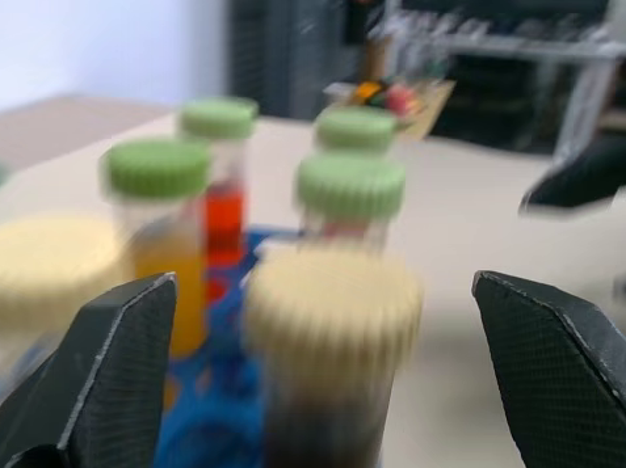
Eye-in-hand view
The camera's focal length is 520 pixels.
<question>Which one is deeper in the image, the yellow-capped brown tube seen at (330,388) or the surface at (547,451)? Use a full sentence.</question>
<answer>Of the surface at (547,451) and the yellow-capped brown tube seen at (330,388), the one sitting further away is the yellow-capped brown tube seen at (330,388).</answer>
<question>Which one's further back, the surface at (142,344) or the surface at (297,395)? Use a full sentence.</question>
<answer>Ranking the surface at (142,344) and the surface at (297,395) by depth, the farther comes out as the surface at (297,395).</answer>
<question>For the log: distance between the yellow-capped brown tube seen at (330,388) and the surface at (269,306)? Use a full sentence.</question>
<answer>The straight-line distance between the yellow-capped brown tube seen at (330,388) and the surface at (269,306) is 2.2 cm.</answer>
<question>Along the viewing direction, how far away is the surface at (327,192)? Use a full sentence.</question>
<answer>From the lens, the surface at (327,192) is about 16.9 cm away.</answer>
<question>Depth of the surface at (97,265) from the viewer? Use a full sentence.</question>
<answer>The surface at (97,265) appears at a camera distance of 11.9 cm.</answer>
<question>How far is the surface at (354,443) from me, looking through this camera? Use a full sentence.</question>
<answer>Looking through the camera, the surface at (354,443) is about 12.4 cm away.</answer>
<question>How far away does the surface at (269,306) sit from the point where this was shot? Use a full sentence.</question>
<answer>The distance between the lens and the surface at (269,306) is 10.8 cm.</answer>
<question>Please compute the straight-line distance between the surface at (354,443) and the surface at (547,451). Use a full sentence.</question>
<answer>The real-world distance between the surface at (354,443) and the surface at (547,451) is approximately 5.6 cm.</answer>
